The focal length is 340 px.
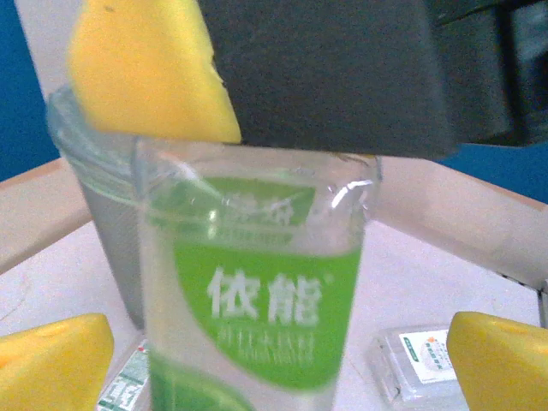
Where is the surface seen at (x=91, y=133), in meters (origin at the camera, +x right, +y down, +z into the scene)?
(-0.131, -0.051, 0.240)

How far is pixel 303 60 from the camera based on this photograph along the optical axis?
46 millimetres

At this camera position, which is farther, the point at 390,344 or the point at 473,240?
the point at 473,240

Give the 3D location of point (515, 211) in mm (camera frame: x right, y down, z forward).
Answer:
(436, 11, 602)

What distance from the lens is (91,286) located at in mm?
465

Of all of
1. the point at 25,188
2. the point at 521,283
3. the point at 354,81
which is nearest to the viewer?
the point at 354,81

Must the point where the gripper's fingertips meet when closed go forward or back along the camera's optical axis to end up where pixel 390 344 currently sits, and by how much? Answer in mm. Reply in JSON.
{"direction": "forward", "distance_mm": 313}

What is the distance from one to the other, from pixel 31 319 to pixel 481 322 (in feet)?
1.64

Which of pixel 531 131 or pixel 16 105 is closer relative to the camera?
pixel 531 131

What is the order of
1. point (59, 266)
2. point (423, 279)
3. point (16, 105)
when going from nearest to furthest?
1. point (16, 105)
2. point (59, 266)
3. point (423, 279)

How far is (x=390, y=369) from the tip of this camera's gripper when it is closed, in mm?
374

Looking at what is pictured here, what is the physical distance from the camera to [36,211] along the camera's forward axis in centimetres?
47.5

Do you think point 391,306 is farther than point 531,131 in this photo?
Yes

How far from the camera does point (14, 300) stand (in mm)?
432

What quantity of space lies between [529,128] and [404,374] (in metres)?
0.40

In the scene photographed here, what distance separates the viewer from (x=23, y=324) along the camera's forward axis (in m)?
0.41

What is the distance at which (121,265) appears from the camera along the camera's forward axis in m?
0.32

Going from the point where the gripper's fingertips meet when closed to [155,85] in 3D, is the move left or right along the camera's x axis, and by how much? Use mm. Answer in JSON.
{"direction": "left", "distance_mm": 19}

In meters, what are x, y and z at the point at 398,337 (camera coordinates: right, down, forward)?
(0.153, 0.163, 0.412)

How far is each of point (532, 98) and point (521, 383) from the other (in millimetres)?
56

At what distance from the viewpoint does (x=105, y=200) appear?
259 millimetres

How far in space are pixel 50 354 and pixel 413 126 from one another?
8.3 cm

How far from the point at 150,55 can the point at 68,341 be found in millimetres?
67

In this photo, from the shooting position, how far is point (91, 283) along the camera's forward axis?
46.7 centimetres

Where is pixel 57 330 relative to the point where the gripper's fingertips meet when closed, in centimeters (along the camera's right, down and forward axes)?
(-5.4, -0.4, -1.3)

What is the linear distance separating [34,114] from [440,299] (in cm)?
63.8

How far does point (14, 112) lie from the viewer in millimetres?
397
